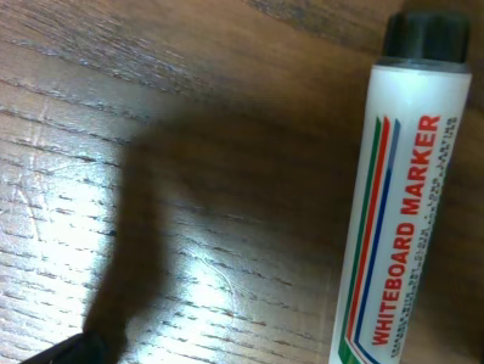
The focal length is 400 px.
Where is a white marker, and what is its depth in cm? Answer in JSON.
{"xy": [420, 77], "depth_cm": 6.1}
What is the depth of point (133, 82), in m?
0.076
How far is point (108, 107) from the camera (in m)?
0.077
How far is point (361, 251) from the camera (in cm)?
7.4
